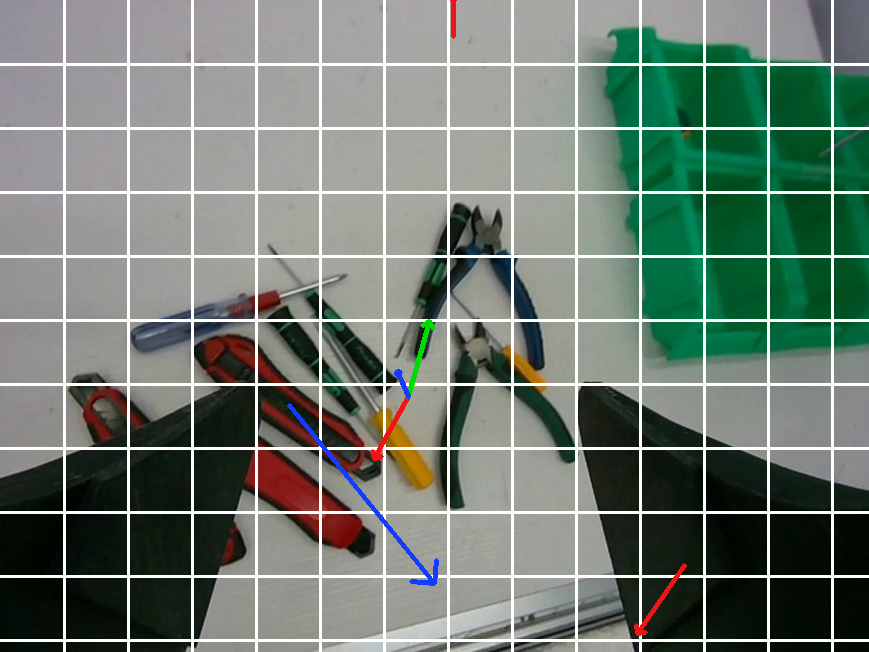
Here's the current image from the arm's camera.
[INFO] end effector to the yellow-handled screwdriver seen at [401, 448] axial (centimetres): 10
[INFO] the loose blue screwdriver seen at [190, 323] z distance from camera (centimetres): 37
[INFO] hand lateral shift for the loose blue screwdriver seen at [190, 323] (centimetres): left 17
